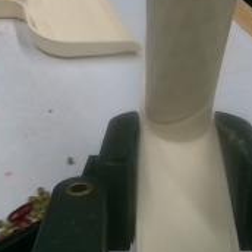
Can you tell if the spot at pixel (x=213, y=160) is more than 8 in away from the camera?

nope

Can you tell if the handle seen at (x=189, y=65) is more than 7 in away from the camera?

nope

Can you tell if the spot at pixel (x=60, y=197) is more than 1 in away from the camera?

yep

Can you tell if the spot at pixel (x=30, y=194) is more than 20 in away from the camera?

nope

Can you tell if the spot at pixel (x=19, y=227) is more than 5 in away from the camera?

yep

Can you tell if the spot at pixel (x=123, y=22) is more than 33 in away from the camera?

nope

